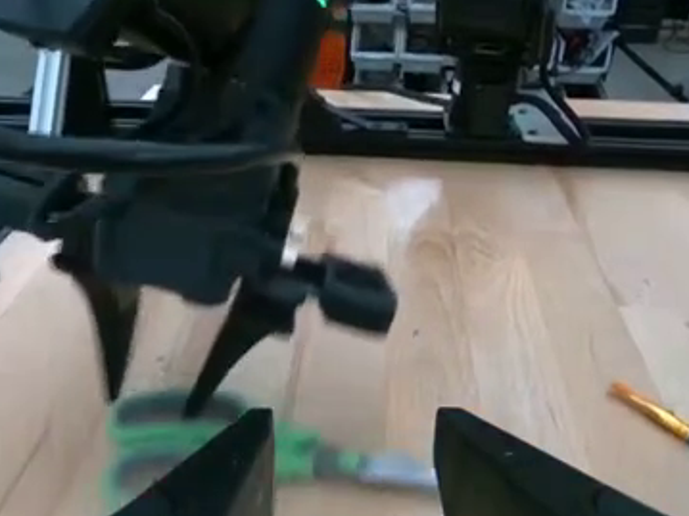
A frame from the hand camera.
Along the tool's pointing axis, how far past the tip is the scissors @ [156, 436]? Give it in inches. 6.6
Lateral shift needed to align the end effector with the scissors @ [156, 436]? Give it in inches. left: 3.0
